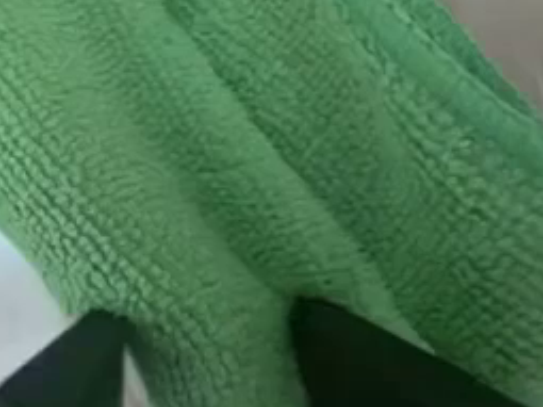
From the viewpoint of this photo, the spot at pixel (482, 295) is 0.097 meters away.
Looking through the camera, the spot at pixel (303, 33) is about 0.101 meters away.
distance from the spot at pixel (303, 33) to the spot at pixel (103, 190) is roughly 0.036 meters
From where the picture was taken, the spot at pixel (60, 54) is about 0.102 meters away.
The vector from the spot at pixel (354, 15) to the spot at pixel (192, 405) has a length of 0.059 meters.
